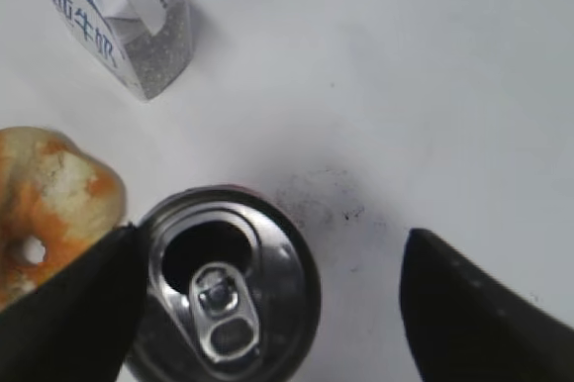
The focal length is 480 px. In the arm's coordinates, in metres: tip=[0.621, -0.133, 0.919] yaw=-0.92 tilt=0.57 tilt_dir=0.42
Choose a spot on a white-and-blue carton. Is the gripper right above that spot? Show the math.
White-and-blue carton: at (112, 3)
Going straight down, the gripper lands at: (267, 267)
Error right in the picture ≈ -0.054 m
Error up in the picture ≈ 0.095 m
Picture right, in the arm's axes = (cos(yaw), sin(yaw)) = (cos(-0.92), sin(-0.92)) = (0.606, -0.796)
Picture up, in the arm's axes = (-sin(yaw), cos(yaw)) = (0.796, 0.606)
Move = error right * picture right + error up * picture up = -0.054 * (0.606, -0.796) + 0.095 * (0.796, 0.606) = (0.043, 0.101) m
Goal = tip + move = (0.621, -0.133) + (0.043, 0.101) = (0.664, -0.032) m
Length of the move = sqrt(0.043^2 + 0.101^2) = 0.110 m
Lined up (within 0.02 m)? 0.110 >= 0.02, so no
